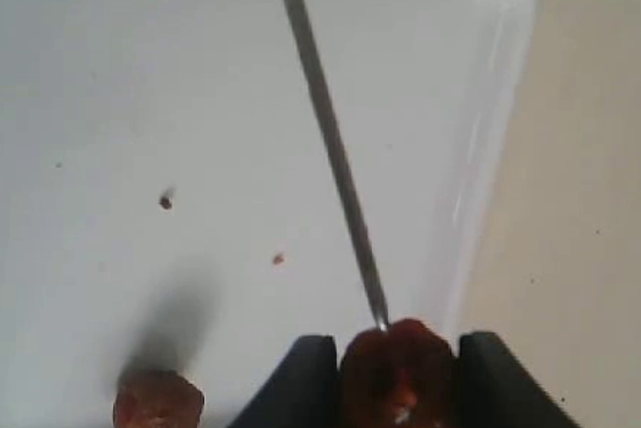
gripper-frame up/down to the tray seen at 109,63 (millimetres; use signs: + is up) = 37
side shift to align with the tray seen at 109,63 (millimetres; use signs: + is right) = -73
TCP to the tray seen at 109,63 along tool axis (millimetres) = 88
